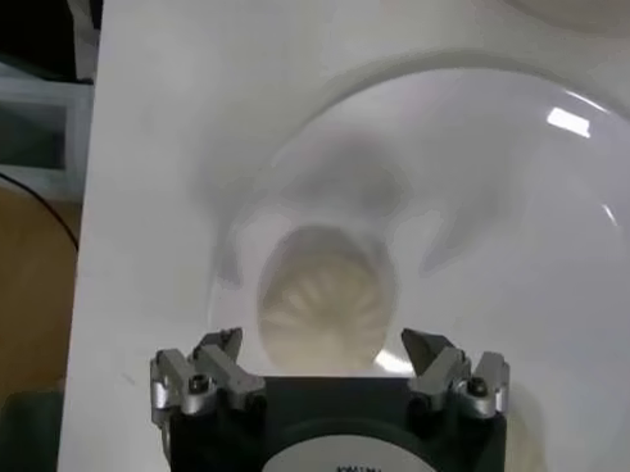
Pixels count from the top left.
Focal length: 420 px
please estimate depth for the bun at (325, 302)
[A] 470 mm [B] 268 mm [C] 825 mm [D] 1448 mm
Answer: B
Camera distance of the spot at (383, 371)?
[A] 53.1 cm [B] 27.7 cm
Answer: B
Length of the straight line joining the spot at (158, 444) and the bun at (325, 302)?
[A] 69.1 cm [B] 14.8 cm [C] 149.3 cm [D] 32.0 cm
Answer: B
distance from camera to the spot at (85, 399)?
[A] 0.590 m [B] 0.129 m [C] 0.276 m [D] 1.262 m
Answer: C
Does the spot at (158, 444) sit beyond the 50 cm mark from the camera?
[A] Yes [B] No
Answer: B
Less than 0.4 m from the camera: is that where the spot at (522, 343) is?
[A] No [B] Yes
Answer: B
